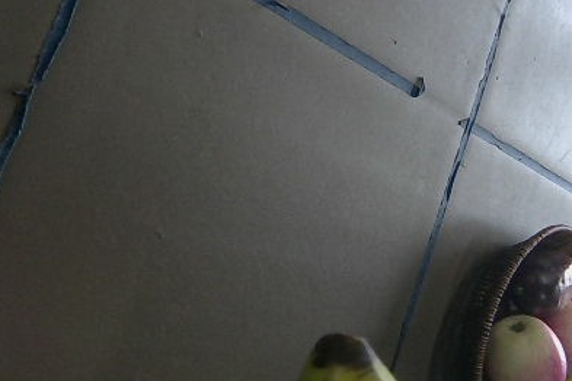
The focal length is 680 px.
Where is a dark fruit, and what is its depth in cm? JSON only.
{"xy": [546, 284], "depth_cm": 68.2}
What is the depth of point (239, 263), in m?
0.461
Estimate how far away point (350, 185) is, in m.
0.532
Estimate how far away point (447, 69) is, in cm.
60.3
